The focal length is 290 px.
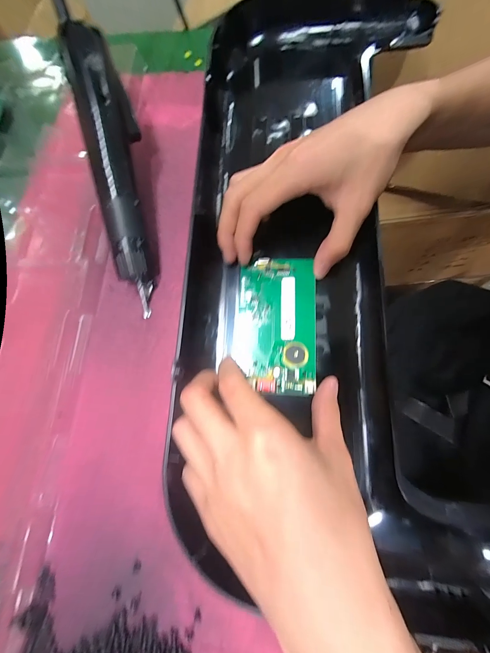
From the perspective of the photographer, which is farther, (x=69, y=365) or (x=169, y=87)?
(x=169, y=87)

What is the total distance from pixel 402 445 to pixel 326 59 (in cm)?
44.1

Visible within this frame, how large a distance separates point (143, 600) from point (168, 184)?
33.9 centimetres

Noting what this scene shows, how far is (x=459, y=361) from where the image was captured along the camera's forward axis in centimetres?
33.7

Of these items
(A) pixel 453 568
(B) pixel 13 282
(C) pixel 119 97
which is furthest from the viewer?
(B) pixel 13 282

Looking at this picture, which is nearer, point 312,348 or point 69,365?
point 312,348

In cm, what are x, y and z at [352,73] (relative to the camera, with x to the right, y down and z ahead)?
(12.1, -28.5, 32.2)

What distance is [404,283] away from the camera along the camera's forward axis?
733 millimetres

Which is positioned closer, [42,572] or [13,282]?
[42,572]

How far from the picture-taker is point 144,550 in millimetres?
198

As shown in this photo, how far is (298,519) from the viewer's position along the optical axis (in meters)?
0.126

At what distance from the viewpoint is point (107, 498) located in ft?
0.693

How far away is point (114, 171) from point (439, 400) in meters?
0.405

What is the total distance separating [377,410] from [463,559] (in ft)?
0.309

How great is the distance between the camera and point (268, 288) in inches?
9.05

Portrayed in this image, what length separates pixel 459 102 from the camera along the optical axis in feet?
0.708

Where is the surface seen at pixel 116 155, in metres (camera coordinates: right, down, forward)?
(-0.104, -0.138, 0.231)

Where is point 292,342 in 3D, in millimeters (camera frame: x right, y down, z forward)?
(36, 12, 217)

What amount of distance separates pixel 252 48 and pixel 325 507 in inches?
16.00

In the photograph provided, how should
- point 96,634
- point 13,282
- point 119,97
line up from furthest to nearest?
1. point 13,282
2. point 119,97
3. point 96,634

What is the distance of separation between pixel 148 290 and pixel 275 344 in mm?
122

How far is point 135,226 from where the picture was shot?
0.235 m

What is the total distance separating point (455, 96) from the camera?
0.212 m
